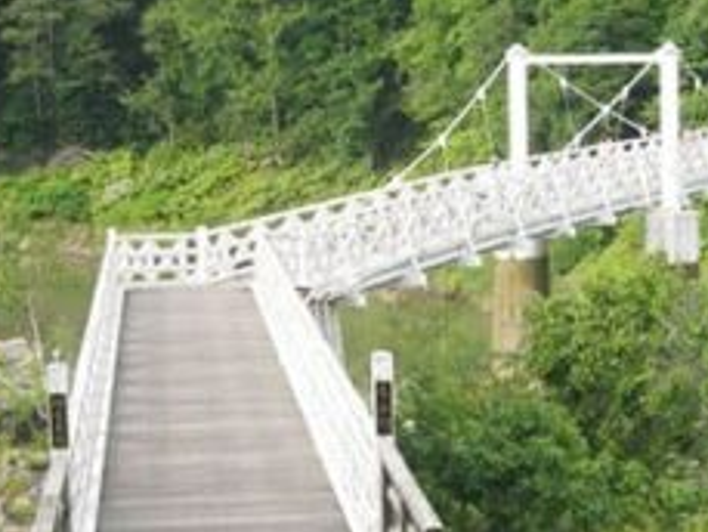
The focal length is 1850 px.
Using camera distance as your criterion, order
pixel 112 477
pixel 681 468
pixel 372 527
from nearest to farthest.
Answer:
pixel 372 527 → pixel 112 477 → pixel 681 468

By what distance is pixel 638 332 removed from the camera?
16.1m

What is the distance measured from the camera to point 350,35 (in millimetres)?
53897

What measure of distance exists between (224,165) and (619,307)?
39265mm

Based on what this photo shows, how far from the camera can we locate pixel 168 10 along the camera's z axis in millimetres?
56185

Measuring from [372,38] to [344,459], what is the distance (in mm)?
42703

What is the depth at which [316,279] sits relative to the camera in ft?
66.5

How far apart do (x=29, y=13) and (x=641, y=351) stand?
4379cm

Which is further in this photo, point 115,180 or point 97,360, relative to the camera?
point 115,180

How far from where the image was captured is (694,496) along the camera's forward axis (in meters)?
13.2

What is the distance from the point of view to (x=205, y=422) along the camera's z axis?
14.1 m

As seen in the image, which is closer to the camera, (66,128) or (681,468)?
(681,468)

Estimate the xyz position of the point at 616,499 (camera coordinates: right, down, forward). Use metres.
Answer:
(1.93, 1.72, 13.47)

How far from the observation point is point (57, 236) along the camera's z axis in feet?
173

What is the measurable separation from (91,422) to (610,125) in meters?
35.2

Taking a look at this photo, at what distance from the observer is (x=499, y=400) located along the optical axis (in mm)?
13303

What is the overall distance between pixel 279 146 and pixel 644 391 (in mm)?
38938

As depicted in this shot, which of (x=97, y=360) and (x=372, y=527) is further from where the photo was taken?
(x=97, y=360)

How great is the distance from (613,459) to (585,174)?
41.0 feet

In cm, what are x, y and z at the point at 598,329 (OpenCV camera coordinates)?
(209, 54, 1579)

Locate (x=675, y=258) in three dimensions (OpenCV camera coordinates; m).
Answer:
(4.62, -0.11, 26.35)

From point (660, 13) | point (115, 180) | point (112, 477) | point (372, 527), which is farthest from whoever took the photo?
point (115, 180)

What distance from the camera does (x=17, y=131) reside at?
2286 inches
